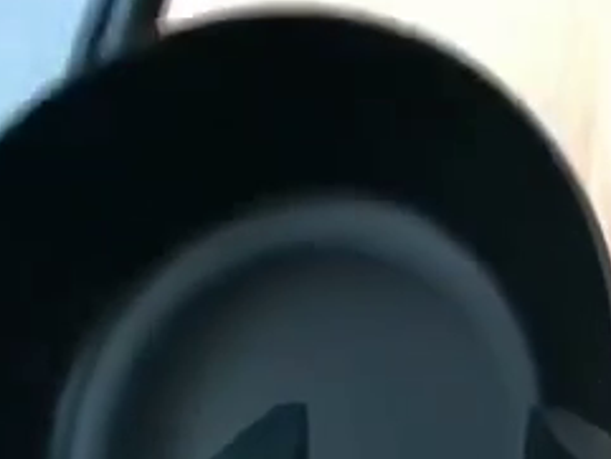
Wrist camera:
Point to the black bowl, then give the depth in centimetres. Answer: (1, 363), 19.8 cm
